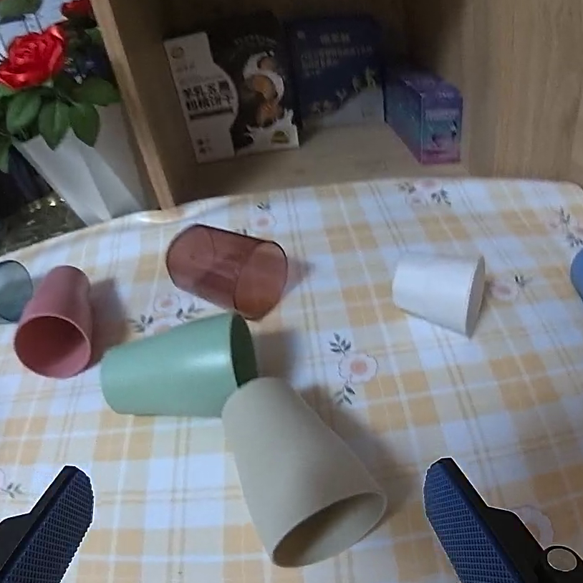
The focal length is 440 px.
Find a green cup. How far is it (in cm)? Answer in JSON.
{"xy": [183, 370], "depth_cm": 28.9}
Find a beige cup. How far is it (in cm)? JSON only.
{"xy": [311, 496], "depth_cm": 20.5}
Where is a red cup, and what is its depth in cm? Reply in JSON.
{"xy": [239, 273], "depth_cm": 34.5}
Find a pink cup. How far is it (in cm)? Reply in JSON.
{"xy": [52, 338], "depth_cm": 39.5}
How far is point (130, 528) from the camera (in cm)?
28.0
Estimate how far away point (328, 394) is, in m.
0.33
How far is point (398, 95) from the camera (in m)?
0.58
